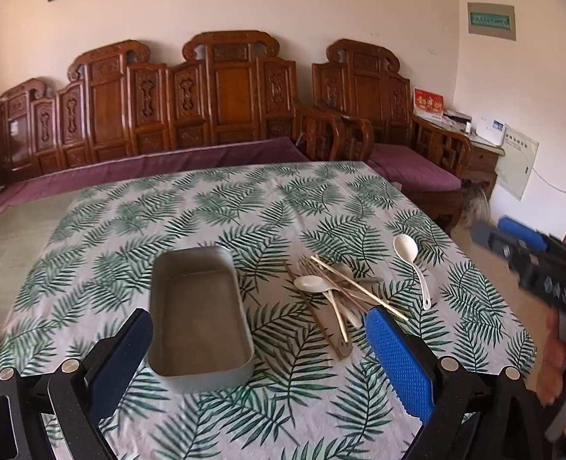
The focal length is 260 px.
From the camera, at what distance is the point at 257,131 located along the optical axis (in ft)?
4.48

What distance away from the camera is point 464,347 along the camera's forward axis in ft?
1.03

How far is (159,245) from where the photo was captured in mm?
475

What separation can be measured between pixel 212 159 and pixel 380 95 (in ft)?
3.68

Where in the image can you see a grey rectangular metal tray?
(199, 316)

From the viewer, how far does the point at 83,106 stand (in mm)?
1045

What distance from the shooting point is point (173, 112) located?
121.3cm

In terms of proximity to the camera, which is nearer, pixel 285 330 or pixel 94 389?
pixel 94 389

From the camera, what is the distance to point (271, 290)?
1.335ft

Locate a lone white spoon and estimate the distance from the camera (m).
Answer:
(409, 258), 0.475 m

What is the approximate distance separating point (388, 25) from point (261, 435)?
2.01 m

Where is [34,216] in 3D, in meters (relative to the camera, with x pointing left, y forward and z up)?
(0.754, 0.534, 0.048)

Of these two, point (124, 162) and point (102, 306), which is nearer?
point (102, 306)

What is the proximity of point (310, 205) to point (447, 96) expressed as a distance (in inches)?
73.27

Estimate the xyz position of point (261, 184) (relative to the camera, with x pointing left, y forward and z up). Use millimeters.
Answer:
(58, 702, 122)

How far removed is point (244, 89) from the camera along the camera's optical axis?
1.26 m

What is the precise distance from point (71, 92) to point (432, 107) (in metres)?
2.32

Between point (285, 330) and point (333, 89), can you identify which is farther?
point (333, 89)

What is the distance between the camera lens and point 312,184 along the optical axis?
72.1 centimetres
